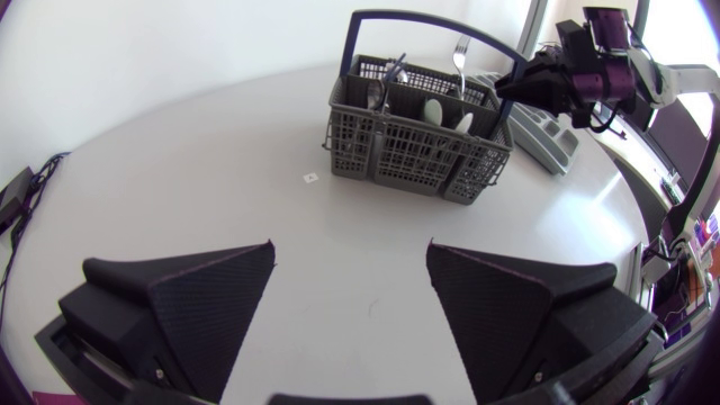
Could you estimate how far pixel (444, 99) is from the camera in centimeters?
Around 31.6cm.
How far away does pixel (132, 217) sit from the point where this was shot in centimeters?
Around 26.4cm.
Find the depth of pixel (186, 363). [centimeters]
Around 4.3cm.
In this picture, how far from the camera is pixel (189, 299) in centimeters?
Around 5.1cm.
